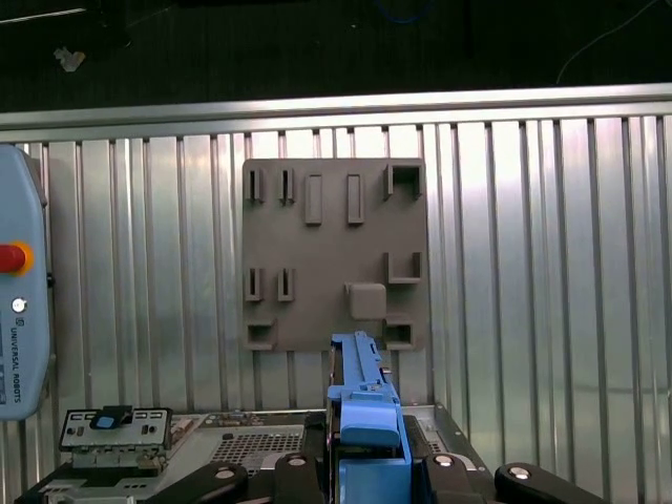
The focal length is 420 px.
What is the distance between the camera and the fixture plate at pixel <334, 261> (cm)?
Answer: It's roughly 46.7 cm from the lens.
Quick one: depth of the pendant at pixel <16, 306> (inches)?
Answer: It's roughly 17.1 in from the lens.
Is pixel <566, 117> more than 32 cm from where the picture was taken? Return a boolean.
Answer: true
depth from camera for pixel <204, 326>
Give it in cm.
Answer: It's roughly 47.9 cm from the lens.
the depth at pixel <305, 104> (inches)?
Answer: Roughly 18.8 in.
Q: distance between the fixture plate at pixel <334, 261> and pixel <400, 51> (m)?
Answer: About 1.079 m apart.
